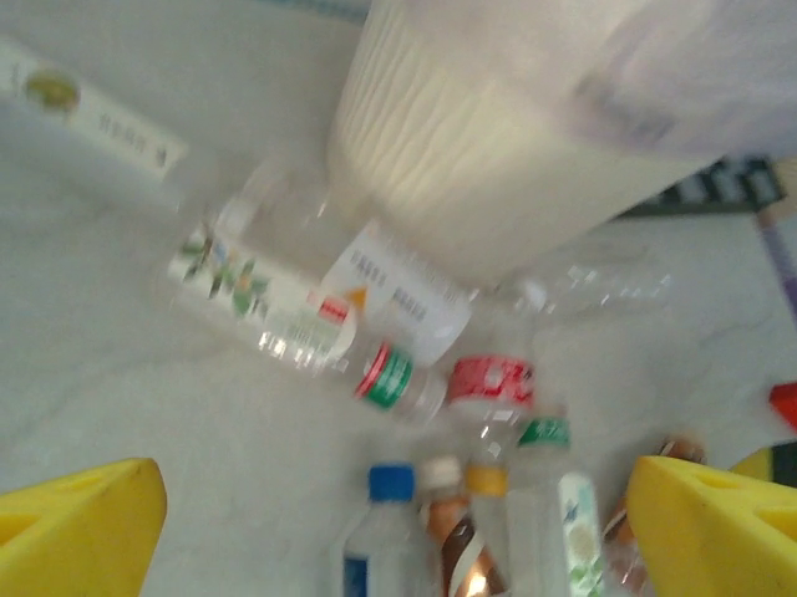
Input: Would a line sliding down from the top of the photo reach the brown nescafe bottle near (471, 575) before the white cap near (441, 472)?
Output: no
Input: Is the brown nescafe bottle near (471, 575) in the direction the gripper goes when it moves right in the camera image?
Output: yes
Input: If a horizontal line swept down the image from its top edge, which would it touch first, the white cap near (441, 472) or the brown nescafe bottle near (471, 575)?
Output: the white cap
